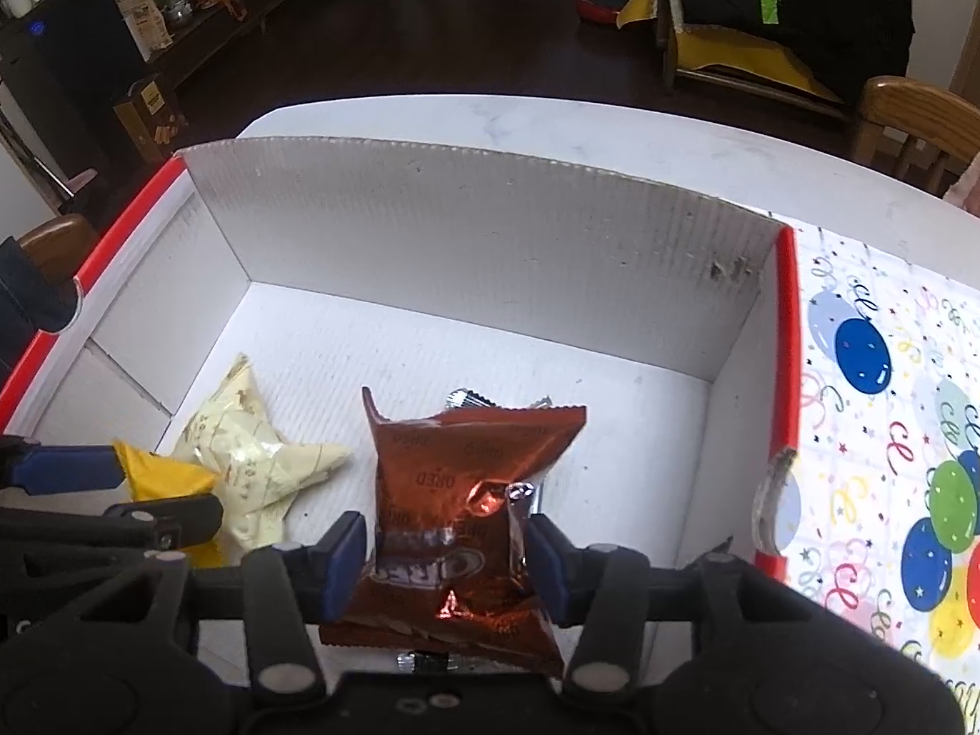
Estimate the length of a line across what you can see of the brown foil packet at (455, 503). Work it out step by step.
Real span ~ 7.2 cm
Opposite edges: (441, 654), (464, 407)
Apparent span = sqrt((464 - 441)**2 + (654 - 407)**2) = 248 px
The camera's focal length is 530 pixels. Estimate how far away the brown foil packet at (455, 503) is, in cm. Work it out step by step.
Distance from the camera = focal length * real span / apparent span = 530 * 7.2 / 248 = 15.4 cm
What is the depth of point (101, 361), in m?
0.216
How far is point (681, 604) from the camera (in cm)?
8.4
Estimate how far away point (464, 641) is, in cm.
13.3
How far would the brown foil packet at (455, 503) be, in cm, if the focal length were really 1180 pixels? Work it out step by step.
Distance from the camera = focal length * real span / apparent span = 1180 * 7.2 / 248 = 34.3 cm
